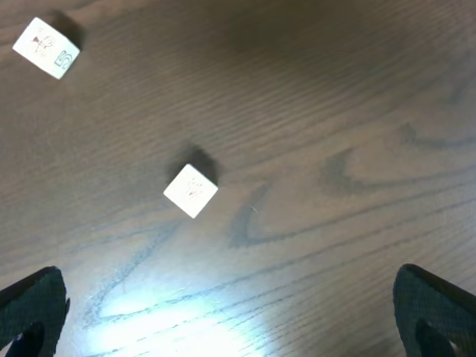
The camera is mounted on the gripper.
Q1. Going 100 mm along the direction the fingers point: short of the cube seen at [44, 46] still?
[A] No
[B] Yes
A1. [B] Yes

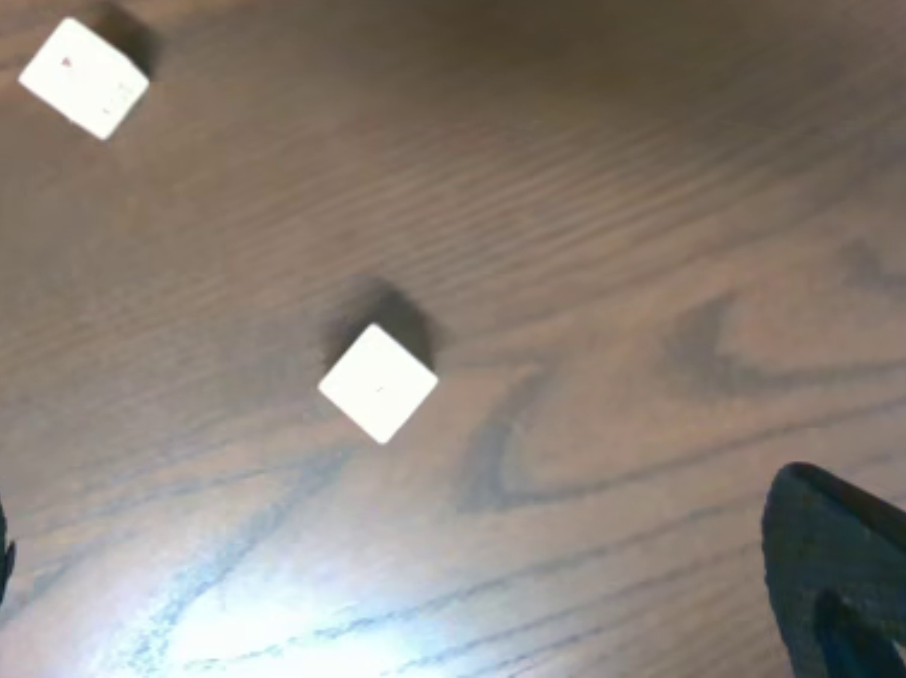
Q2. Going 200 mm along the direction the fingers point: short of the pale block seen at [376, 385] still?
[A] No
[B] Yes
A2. [A] No

